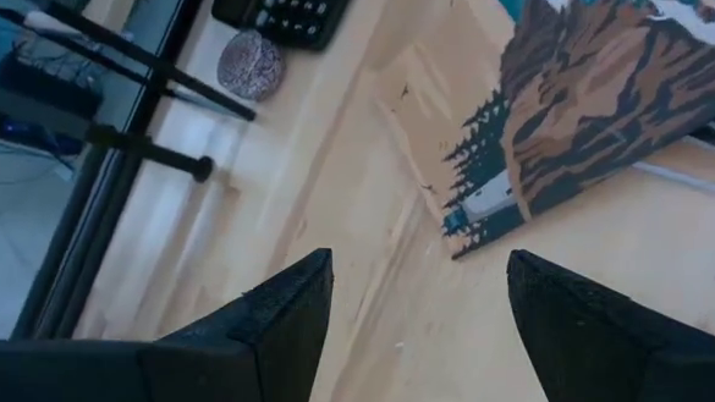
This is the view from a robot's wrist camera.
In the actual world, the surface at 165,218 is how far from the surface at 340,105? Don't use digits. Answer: ten inches
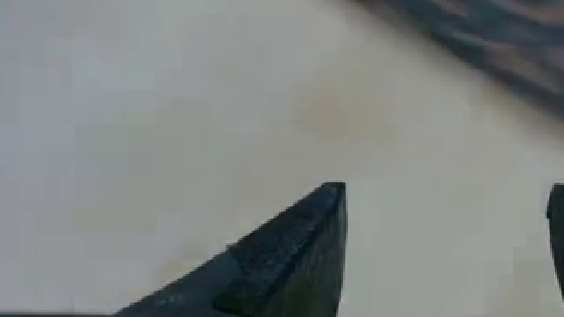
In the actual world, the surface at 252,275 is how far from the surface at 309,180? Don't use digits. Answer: four inches
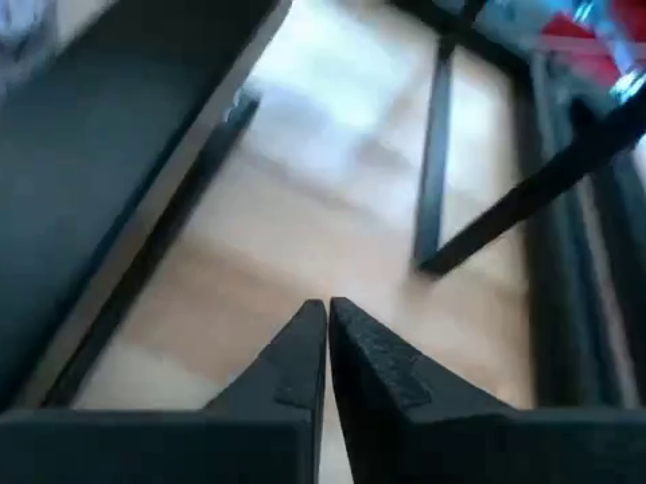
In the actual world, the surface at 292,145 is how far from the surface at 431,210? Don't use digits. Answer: three inches
